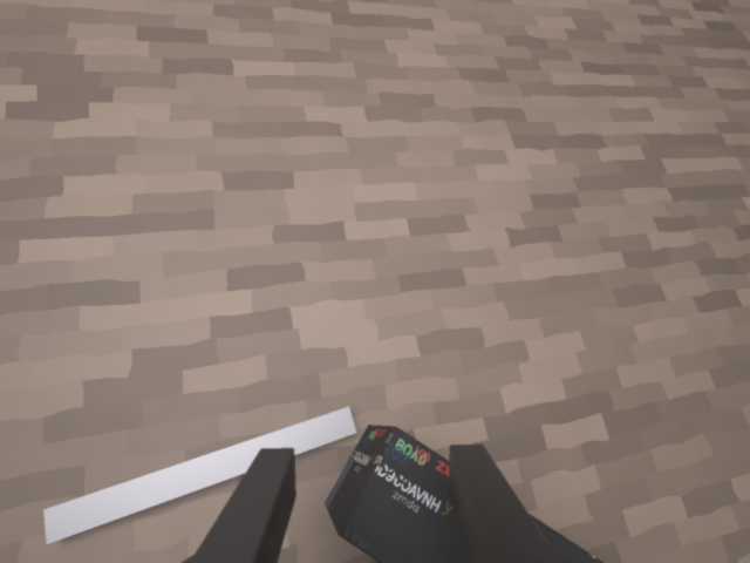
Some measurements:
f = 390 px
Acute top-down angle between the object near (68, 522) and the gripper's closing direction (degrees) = 17
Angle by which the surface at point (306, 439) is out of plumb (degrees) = 90
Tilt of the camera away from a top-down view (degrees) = 22
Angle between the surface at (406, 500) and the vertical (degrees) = 90
